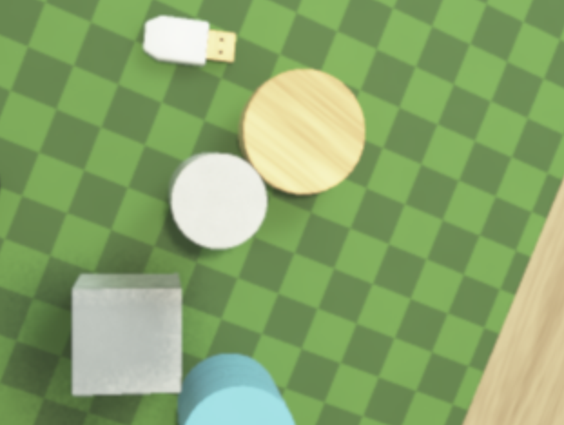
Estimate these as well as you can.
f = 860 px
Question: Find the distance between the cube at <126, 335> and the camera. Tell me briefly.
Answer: Estimated at 342 mm.

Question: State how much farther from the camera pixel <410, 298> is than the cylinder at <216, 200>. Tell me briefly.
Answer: 84 mm behind.

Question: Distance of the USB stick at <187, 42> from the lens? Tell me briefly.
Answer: 371 mm, roughly.

